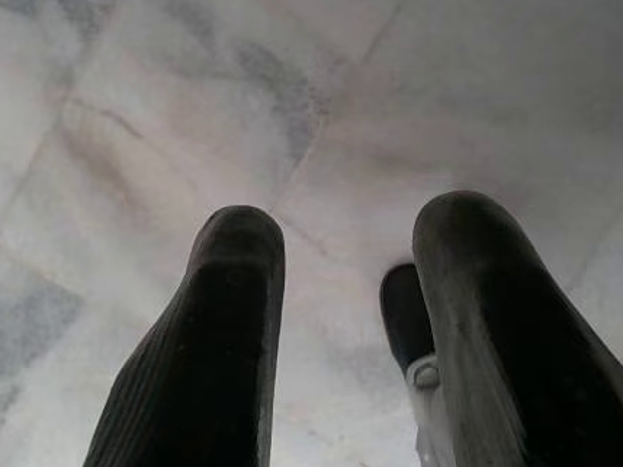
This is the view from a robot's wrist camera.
- the surface at (201, 67) camera distance: 66.9 cm
- the surface at (201, 67) to the surface at (270, 37) straight line: 8.6 cm
- distance between the surface at (509, 77) and the surface at (331, 131): 19.8 cm
- the surface at (222, 160) depth value: 67.2 cm
- spatial distance the surface at (222, 160) to the surface at (10, 393): 37.0 cm
- the surface at (509, 77) range from camera: 63.7 cm
